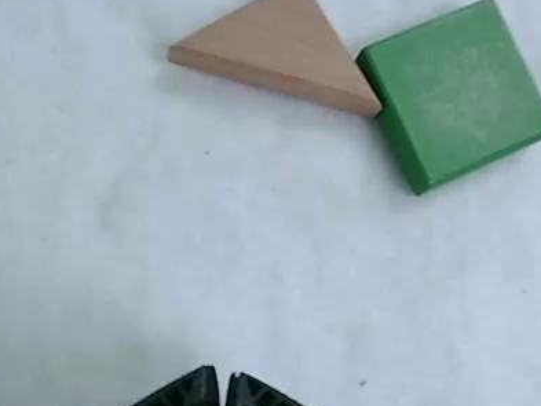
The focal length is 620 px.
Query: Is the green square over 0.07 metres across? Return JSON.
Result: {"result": false}
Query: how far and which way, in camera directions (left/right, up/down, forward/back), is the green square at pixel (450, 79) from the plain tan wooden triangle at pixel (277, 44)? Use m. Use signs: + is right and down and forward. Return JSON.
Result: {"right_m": 0.039, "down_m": 0.006, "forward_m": 0.005}
